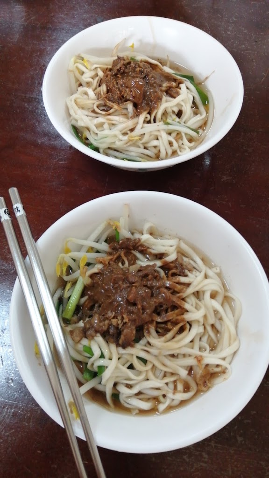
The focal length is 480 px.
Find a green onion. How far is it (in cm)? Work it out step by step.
Location: (74, 299)
Edge pixels: (66, 318), (81, 277)
Apparent span = √((81 − 66)² + (318 − 277)²) = 44 px
Real span ≈ 2.9 cm
Distance from the camera = focal length × real span ÷ apparent span = 480 × 2.9 ÷ 44 = 31.6 cm
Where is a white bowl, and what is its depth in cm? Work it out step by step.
Location: (159, 46)
Edge pixels: (45, 73), (241, 76)
Apparent span = √((241 − 45)² + (76 − 73)²) = 196 px
Real span ≈ 17.5 cm
Distance from the camera = focal length × real span ÷ apparent span = 480 × 17.5 ÷ 196 = 42.9 cm
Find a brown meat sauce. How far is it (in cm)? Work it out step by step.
Location: (129, 298)
Edge pixels: (72, 338), (178, 262)
Apparent span = √((178 − 72)² + (338 − 262)²) = 130 px
Real span ≈ 8.5 cm
Distance from the camera = focal length × real span ÷ apparent span = 480 × 8.5 ÷ 130 = 31.4 cm
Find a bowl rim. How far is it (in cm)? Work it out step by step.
Location: (142, 164)
Edge pixels: (42, 94), (240, 110)
Apparent span = √((240 − 42)² + (110 − 94)²) = 199 px
Real span ≈ 15.3 cm
Distance from the camera = focal length × real span ÷ apparent span = 480 × 15.3 ÷ 199 = 36.9 cm
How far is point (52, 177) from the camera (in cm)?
41.0
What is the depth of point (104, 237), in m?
0.344
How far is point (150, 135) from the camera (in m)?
0.411
